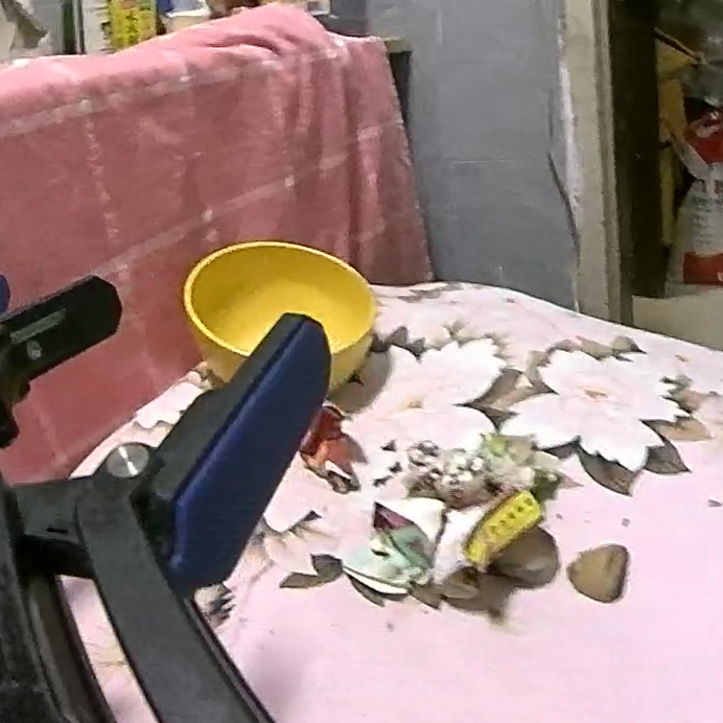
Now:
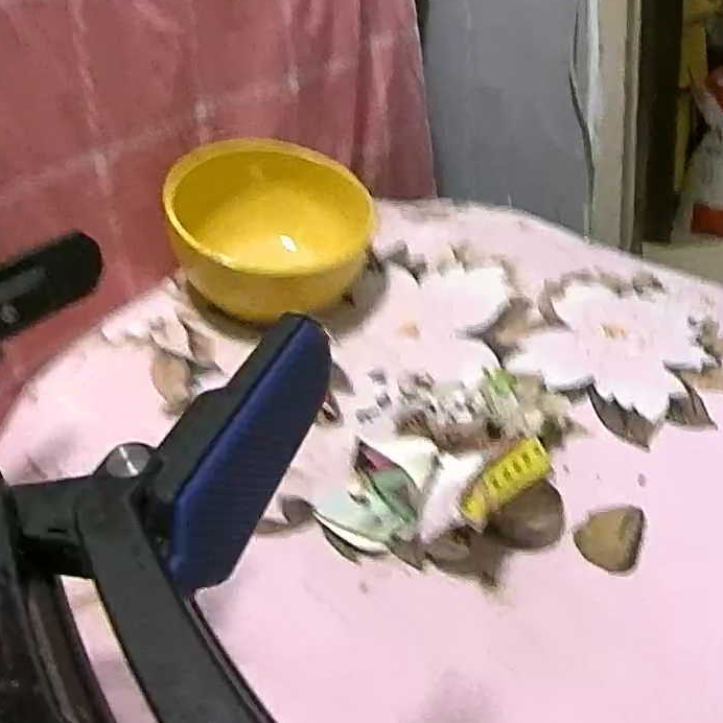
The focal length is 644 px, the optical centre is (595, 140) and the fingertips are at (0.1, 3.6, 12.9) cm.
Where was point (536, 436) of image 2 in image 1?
[528, 489]
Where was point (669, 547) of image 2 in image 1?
[651, 578]
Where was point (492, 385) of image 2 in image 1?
[489, 447]
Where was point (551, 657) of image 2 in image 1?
[551, 674]
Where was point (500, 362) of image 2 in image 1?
[496, 426]
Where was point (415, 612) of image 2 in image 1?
[433, 644]
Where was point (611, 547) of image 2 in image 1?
[599, 580]
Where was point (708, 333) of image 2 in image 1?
[682, 389]
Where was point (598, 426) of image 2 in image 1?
[584, 478]
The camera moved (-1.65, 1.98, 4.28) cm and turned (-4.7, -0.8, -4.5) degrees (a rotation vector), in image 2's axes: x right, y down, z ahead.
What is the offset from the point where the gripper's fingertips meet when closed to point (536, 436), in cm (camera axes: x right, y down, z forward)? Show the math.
Match in image 1: (528, 489)
Lens distortion: too large to triangulate
Depth by eye ≈ 27.4 cm
Right of the camera ≈ -2.7 cm
Down from the camera ≈ 13.7 cm
From the fingertips = (right, down, depth) - fingertips = (-2.7, 13.7, 27.4) - (0.1, 3.6, 12.9) = (-2.8, 10.1, 14.5) cm
Would closing now pinch that exact spot? no
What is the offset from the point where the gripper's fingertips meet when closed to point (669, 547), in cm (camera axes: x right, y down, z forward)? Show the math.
Match in image 1: (651, 578)
Lens distortion: too large to triangulate
Depth by eye ≈ 23.0 cm
Right of the camera ≈ 3.1 cm
Down from the camera ≈ 17.2 cm
From the fingertips = (right, down, depth) - fingertips = (3.1, 17.2, 23.0) - (0.1, 3.6, 12.9) = (3.0, 13.6, 10.1) cm
Would closing now pinch that exact spot? no
